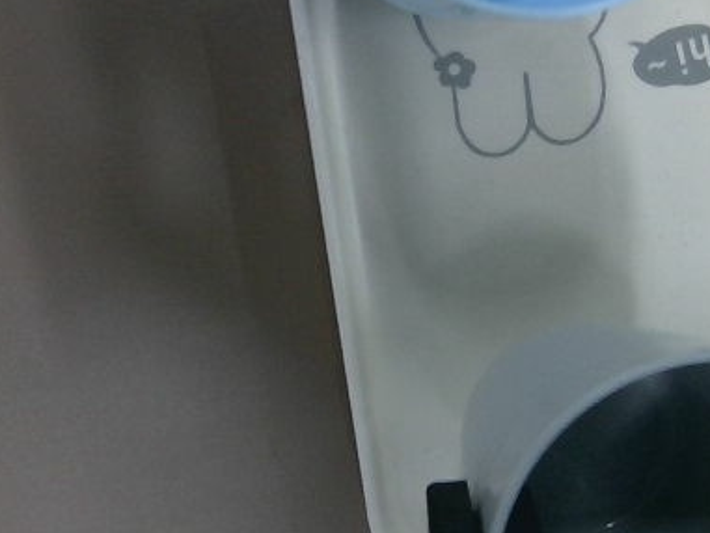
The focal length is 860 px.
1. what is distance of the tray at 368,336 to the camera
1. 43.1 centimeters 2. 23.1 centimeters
2.
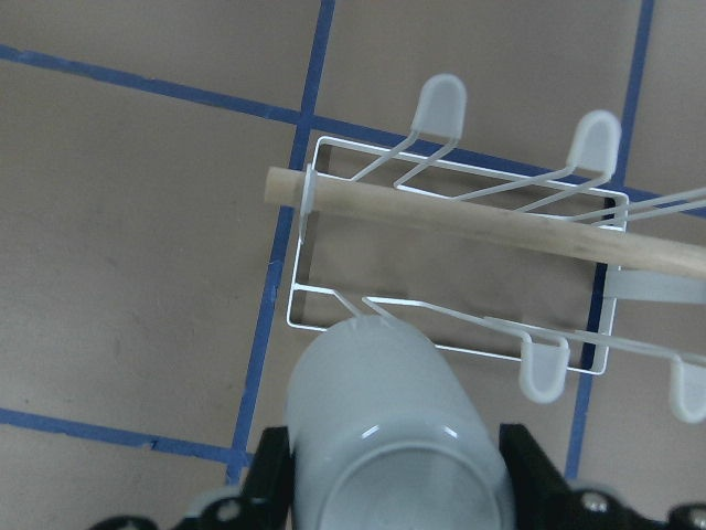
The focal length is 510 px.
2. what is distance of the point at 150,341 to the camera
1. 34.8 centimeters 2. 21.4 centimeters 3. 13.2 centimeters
1.
